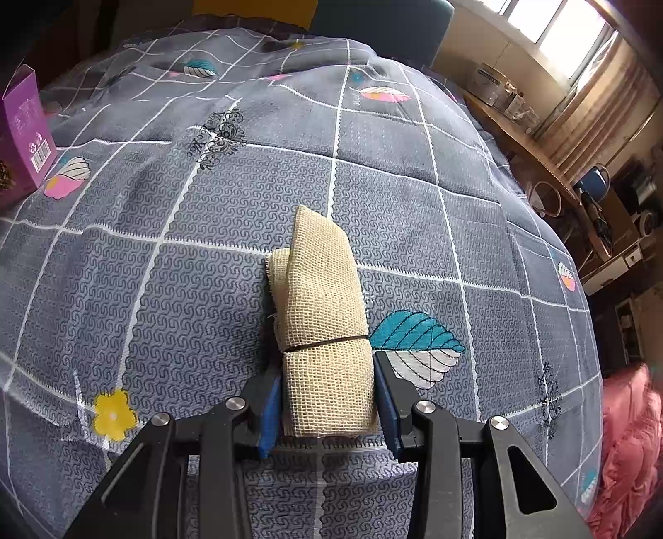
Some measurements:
Q1. what depth is the beige burlap roll @ <323, 315> at
a) 103 mm
b) 68 mm
A1. a

Q2. In this picture, how far from the camera is the grey checked quilt @ <207, 249>?
a) 136 mm
b) 214 mm
A2. a

Q3. Tell me whether the spot at <169, 300> is closer to the camera than the spot at <261, 105>.
a) No
b) Yes
A3. b

Q4. At what distance from the camera does the spot at <395, 99> appear?
a) 257 mm
b) 427 mm
A4. a

Q5. distance from camera to the spot at <349, 344>?
a) 103 mm
b) 195 mm
A5. a

Q6. How far from the camera would you say the spot at <527, 179> is?
a) 601 mm
b) 316 mm
c) 1144 mm
A6. a

Q7. How far is the spot at <323, 333> from me, looking through this camera?
a) 478 mm
b) 219 mm
c) 101 mm
A7. c

